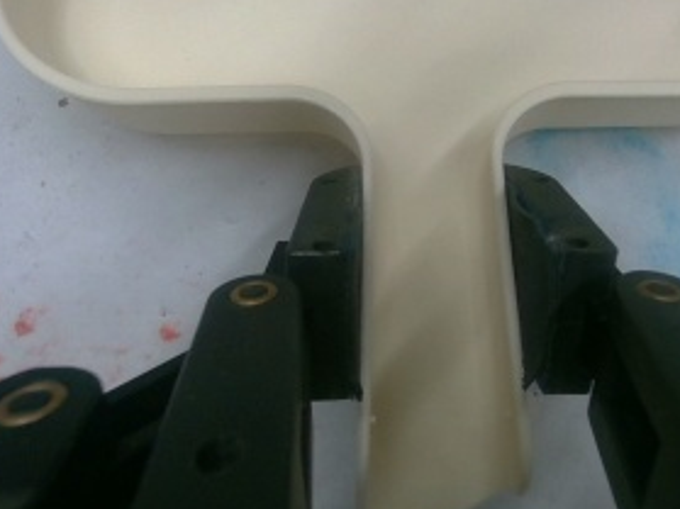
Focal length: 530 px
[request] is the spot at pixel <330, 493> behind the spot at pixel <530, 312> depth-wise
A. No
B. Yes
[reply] B
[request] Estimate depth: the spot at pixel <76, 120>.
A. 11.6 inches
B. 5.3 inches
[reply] B
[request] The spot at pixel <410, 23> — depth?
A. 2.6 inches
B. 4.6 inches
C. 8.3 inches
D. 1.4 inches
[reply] B
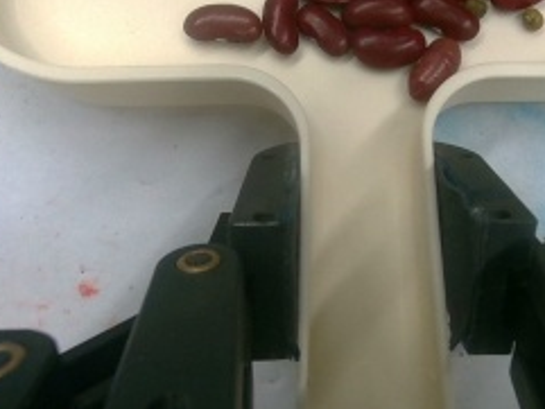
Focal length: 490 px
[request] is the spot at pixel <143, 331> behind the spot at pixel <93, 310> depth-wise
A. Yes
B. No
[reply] B
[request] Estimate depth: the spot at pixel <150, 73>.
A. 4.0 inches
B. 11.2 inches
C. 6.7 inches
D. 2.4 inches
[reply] A
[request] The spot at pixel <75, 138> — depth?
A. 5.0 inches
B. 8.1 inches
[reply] A
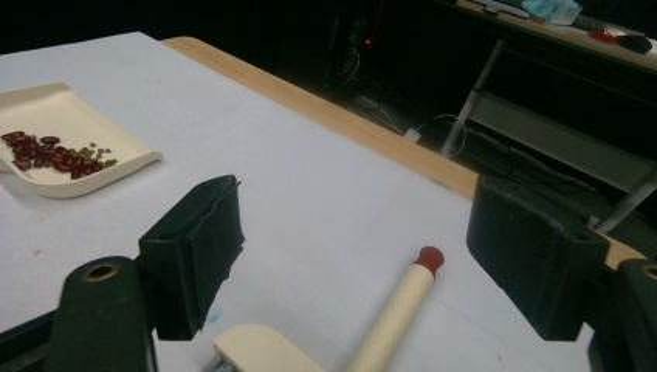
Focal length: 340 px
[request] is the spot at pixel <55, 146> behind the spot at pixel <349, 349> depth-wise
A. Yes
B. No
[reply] A
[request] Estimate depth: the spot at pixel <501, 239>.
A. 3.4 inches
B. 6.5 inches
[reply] A
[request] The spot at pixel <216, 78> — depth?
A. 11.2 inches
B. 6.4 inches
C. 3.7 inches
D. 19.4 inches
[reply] D
